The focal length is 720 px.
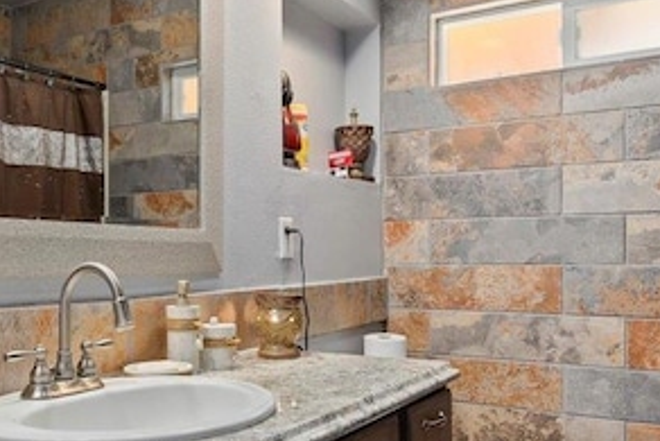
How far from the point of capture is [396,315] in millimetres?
2727

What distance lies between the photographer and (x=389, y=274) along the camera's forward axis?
9.04 feet

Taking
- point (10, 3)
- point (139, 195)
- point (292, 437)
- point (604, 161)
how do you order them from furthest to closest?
1. point (604, 161)
2. point (139, 195)
3. point (10, 3)
4. point (292, 437)

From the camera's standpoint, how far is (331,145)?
2.74 meters

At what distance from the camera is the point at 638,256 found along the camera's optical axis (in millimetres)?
2410

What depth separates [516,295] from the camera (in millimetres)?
2555

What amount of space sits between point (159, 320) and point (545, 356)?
142 centimetres

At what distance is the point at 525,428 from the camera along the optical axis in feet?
8.27

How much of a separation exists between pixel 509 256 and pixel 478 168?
325 millimetres

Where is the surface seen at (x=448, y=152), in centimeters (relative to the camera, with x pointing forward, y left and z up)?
(268, -40, 24)

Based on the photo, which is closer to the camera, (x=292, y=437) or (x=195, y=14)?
(x=292, y=437)

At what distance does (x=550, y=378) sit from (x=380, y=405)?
130 centimetres

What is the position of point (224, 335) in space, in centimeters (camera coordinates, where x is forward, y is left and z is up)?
(163, 25, -27)

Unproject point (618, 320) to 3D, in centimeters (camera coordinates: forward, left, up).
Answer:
(243, -88, -32)

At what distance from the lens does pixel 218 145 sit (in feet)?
6.09

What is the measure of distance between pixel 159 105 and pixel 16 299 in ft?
2.02

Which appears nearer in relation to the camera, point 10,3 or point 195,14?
point 10,3

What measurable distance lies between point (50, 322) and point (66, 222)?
8.3 inches

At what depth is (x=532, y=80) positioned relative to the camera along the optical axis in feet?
8.42

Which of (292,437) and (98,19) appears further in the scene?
(98,19)

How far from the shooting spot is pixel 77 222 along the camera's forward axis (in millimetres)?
1447

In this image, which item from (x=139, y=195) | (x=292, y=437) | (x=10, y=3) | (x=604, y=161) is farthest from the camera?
(x=604, y=161)

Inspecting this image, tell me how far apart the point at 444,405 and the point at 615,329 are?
3.11 feet
